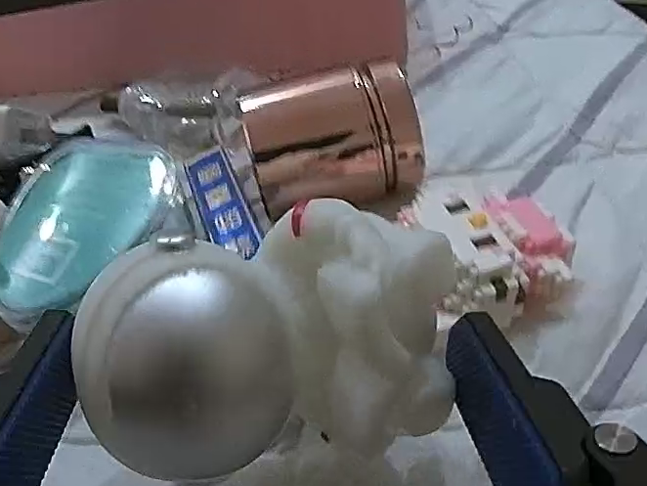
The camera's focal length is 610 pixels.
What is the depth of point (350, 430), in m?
0.092
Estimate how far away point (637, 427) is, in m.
0.113
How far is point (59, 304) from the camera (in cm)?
14.9
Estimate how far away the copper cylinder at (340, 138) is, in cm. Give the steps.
Real size: about 5.1 cm
Opposite edges: (252, 159), (419, 120)
Size in the image = sqrt((419 - 252)^2 + (159 - 120)^2) = 171 px
Depth = focal length * real size / size in the image = 610 * 5.1 / 171 = 18.2 cm
